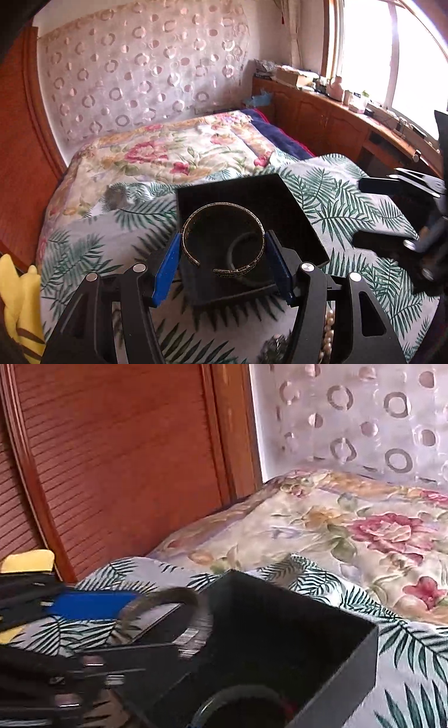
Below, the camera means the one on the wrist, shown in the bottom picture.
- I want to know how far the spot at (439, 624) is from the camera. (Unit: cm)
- 61.5 centimetres
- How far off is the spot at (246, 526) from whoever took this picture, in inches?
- 43.5 inches
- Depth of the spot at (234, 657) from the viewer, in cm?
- 27.6 centimetres
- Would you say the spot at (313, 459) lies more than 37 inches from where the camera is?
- Yes
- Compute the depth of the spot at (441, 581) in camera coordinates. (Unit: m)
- 0.739 metres
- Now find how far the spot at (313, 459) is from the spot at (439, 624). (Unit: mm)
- 1737 millimetres
